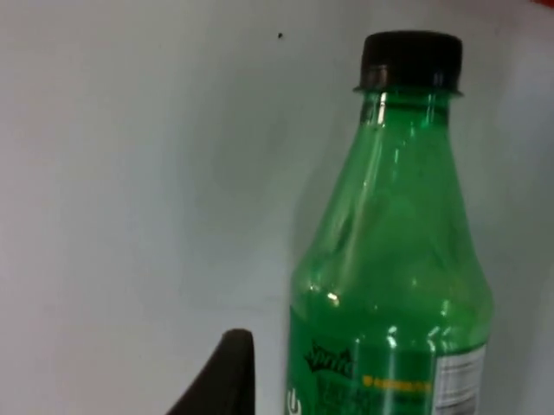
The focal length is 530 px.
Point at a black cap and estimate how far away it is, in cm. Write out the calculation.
Location: (409, 60)
Edges: (361, 59), (462, 63)
Size in pixels = √((462 − 361)² + (63 − 59)²) = 101 px
Actual size ≈ 3.0 cm
Depth = focal length × actual size / size in pixels = 530 × 3.0 / 101 = 15.7 cm
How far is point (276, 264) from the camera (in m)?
0.207
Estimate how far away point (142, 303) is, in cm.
21.1
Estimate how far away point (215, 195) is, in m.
0.204
